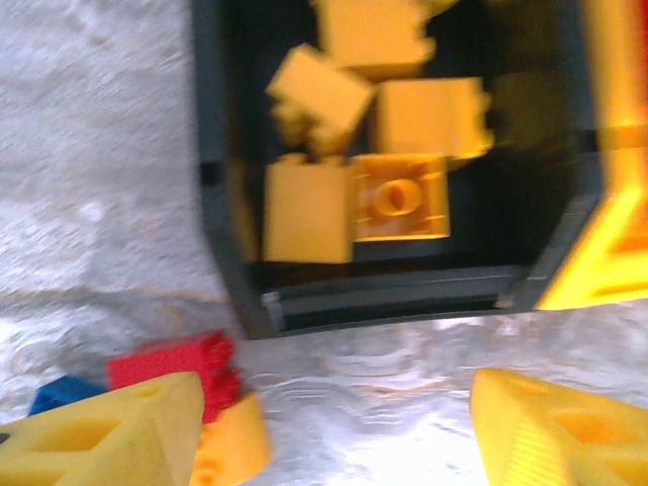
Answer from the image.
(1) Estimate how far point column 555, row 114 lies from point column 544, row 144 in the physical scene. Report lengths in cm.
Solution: 1.0
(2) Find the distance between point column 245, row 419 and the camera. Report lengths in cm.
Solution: 17.3
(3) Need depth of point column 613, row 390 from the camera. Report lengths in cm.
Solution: 19.3
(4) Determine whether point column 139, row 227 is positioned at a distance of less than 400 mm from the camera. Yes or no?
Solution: Yes.
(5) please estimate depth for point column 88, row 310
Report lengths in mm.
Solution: 184
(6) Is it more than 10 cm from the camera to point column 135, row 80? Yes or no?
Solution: Yes.
